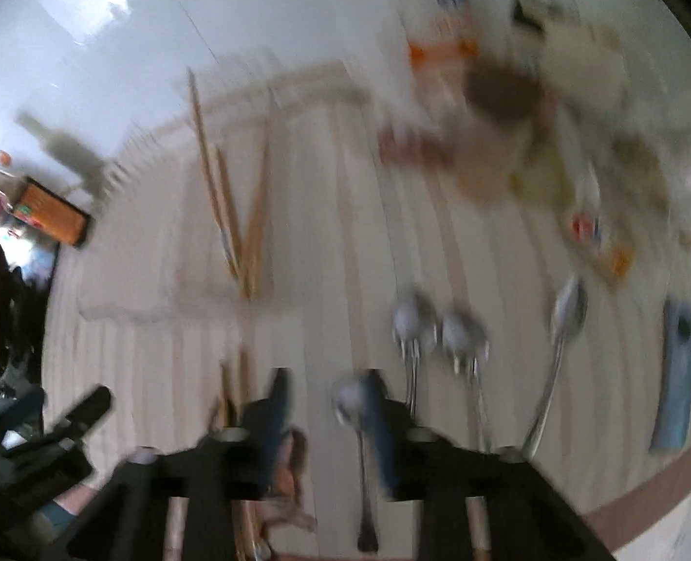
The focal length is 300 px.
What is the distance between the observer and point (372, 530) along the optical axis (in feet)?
0.569

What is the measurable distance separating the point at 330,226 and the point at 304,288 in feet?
0.195

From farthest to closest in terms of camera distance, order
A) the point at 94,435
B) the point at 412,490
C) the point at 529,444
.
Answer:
the point at 94,435 > the point at 529,444 > the point at 412,490

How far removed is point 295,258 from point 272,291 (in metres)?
0.034

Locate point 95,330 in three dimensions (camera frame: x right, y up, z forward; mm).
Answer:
(-323, -59, 284)

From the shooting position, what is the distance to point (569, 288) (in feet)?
0.669

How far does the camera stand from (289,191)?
0.279m

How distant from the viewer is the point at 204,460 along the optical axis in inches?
2.49

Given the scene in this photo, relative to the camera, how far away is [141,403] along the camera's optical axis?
0.790 feet

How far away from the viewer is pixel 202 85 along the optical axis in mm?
264

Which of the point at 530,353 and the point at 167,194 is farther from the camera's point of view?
the point at 167,194

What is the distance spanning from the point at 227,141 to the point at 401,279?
27.1 centimetres

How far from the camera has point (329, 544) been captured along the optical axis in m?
0.175

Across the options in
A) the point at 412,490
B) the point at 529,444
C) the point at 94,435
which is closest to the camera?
the point at 412,490

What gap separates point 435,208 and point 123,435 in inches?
15.80

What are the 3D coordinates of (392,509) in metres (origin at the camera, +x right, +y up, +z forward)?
(0.039, -0.174, 0.179)

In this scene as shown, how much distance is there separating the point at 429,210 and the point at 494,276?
7.8 centimetres

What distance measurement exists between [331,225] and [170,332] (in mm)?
188

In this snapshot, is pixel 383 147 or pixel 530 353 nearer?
pixel 530 353

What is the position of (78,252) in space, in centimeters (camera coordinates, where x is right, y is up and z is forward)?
(-43.2, 5.4, 34.3)

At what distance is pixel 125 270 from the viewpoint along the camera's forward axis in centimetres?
29.8

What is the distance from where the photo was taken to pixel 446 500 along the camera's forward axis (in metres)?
0.052

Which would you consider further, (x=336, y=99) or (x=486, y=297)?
(x=336, y=99)
